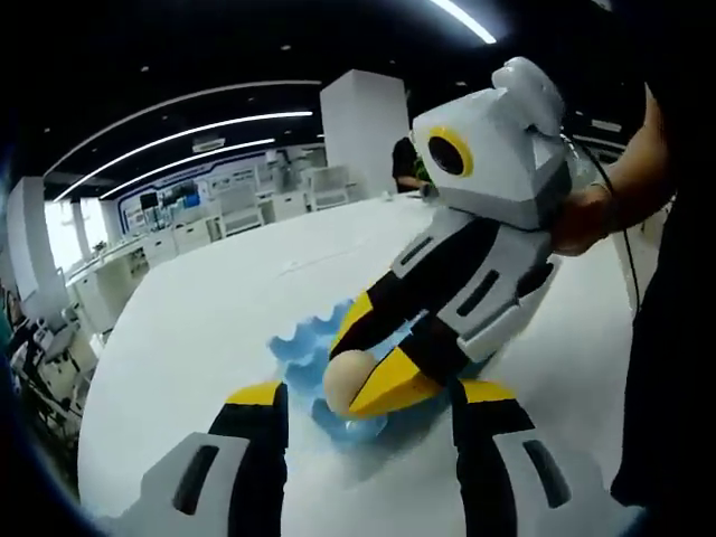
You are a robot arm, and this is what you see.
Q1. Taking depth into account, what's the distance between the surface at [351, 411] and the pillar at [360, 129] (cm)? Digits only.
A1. 355.0

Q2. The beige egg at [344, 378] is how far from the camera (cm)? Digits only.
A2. 12.5

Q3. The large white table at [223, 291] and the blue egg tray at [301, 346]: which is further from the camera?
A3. large white table

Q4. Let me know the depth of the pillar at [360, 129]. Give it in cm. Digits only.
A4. 295.6

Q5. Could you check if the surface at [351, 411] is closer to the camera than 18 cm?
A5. yep

